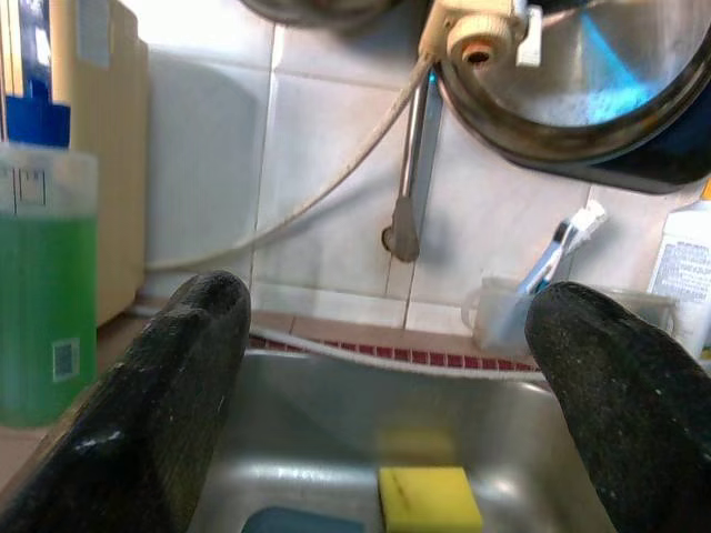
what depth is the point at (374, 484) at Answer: around 18.8 in
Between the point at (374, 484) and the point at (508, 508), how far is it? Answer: around 5.6 in
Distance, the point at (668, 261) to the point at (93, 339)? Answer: around 21.7 in
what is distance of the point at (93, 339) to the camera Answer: around 11.7 in
